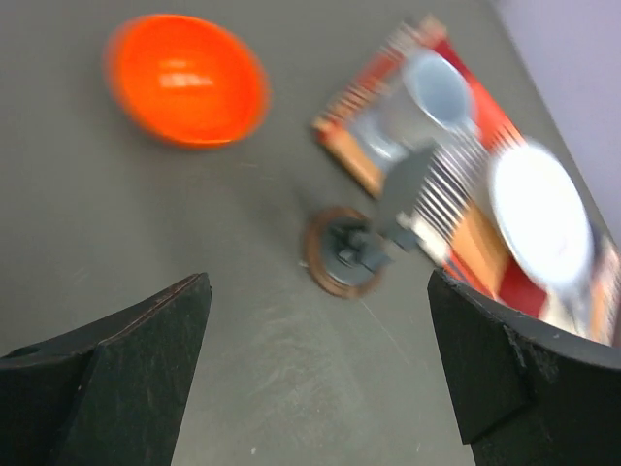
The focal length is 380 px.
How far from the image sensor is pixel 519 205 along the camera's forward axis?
510mm

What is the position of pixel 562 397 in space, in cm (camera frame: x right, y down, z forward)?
(4.4, 2.9, 6.7)

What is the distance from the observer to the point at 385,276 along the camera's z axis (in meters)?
0.399

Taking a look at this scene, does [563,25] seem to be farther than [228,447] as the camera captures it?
Yes

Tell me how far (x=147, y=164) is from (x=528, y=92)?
632mm

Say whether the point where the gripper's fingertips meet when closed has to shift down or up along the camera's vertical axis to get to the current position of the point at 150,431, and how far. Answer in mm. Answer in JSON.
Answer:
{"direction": "down", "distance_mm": 33}

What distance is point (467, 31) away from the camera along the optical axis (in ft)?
2.003

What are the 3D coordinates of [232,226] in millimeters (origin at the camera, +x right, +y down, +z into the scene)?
(-74, -6, 336)

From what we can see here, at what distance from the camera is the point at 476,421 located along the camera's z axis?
103 mm

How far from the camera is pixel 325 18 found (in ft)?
1.526

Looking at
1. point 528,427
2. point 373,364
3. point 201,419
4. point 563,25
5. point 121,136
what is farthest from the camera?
point 563,25

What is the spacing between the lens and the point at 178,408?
118 millimetres

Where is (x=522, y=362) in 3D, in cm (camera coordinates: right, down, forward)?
(4.4, 2.7, 8.0)

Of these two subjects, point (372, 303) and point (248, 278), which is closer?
point (248, 278)

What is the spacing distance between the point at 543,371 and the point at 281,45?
0.429 m

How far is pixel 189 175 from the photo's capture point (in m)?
0.330

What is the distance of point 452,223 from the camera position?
18.17 inches

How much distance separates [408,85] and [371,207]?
0.128m

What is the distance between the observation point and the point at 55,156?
28.6 centimetres

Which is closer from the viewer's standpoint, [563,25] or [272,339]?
[272,339]

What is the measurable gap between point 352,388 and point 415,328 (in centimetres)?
9.8

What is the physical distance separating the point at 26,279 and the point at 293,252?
204mm

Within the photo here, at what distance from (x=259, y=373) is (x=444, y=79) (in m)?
0.345

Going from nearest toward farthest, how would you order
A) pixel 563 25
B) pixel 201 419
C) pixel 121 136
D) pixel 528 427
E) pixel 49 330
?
1. pixel 528 427
2. pixel 49 330
3. pixel 201 419
4. pixel 121 136
5. pixel 563 25

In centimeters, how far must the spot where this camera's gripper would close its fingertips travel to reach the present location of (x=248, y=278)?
19.1

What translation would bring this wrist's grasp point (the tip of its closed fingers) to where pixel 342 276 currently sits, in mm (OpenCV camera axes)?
(24, 22, 215)

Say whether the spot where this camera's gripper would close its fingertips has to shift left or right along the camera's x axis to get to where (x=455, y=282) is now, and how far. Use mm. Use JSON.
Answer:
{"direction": "right", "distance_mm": 46}
